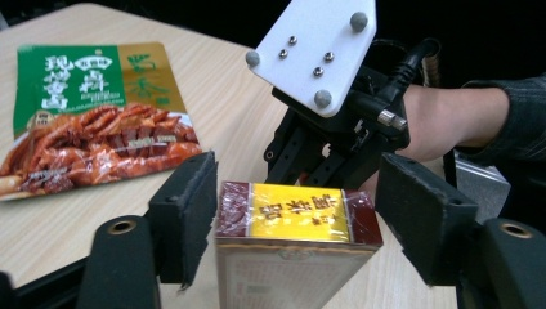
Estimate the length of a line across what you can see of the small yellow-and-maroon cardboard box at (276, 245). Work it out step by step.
Physical span ~ 5.0 cm
Edges: (215, 245), (381, 245)
Span in the image = 381 - 215 = 166 px
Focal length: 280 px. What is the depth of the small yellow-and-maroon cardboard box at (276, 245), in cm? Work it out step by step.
Distance = focal length * physical span / span in the image = 280 * 5.0 / 166 = 8.4 cm
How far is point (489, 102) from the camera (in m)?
0.201
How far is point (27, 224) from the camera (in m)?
0.206
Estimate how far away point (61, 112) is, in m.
0.276
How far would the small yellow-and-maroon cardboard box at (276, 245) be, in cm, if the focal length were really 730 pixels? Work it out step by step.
Distance = focal length * physical span / span in the image = 730 * 5.0 / 166 = 22.0 cm
